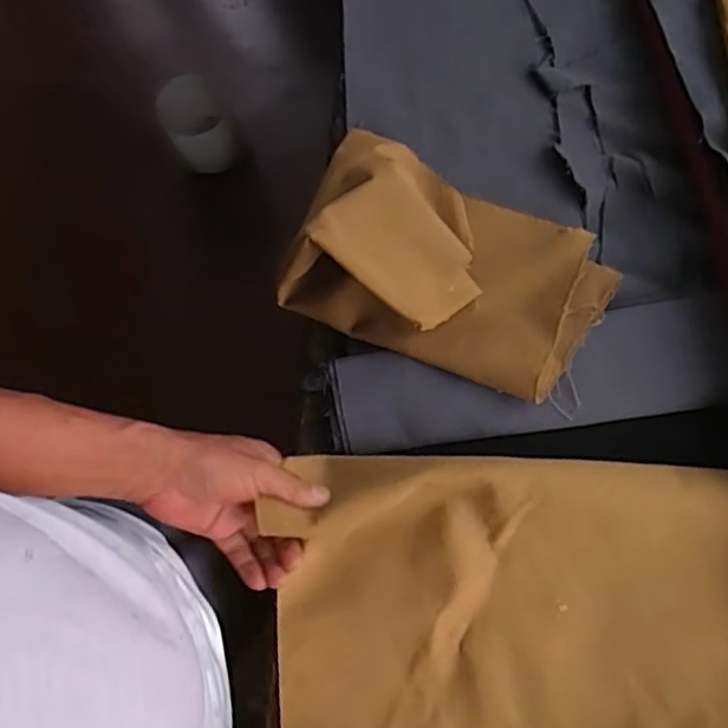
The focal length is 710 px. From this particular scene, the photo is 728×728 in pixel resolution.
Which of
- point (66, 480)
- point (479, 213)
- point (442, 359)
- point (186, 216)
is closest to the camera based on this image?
point (66, 480)

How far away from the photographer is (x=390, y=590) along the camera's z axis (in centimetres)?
53.1

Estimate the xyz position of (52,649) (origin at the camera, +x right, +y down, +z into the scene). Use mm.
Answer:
(-123, 114, 291)

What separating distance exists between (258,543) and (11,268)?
1651 millimetres

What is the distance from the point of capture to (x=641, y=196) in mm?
606

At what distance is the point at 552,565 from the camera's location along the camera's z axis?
526 millimetres

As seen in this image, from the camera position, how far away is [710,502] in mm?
519

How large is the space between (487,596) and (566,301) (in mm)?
238

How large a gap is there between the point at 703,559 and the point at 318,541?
0.951 feet

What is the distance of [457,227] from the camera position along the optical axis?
0.61 meters

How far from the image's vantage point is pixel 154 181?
1834 millimetres

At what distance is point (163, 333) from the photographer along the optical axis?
82.31 inches

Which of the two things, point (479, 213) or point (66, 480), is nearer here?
point (66, 480)

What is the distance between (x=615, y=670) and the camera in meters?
0.51

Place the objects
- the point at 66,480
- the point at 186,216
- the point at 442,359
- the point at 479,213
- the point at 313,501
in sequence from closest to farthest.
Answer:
the point at 66,480 → the point at 313,501 → the point at 442,359 → the point at 479,213 → the point at 186,216

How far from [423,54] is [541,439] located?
0.38m

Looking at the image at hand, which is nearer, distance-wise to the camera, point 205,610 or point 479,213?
point 205,610

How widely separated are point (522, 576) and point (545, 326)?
19.3 cm

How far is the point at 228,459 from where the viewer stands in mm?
481

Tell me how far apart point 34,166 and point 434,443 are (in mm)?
1623

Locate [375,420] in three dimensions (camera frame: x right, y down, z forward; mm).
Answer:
(10, 44, 561)

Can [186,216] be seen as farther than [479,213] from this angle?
Yes

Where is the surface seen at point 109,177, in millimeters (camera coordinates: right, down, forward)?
(-632, -464, 1834)
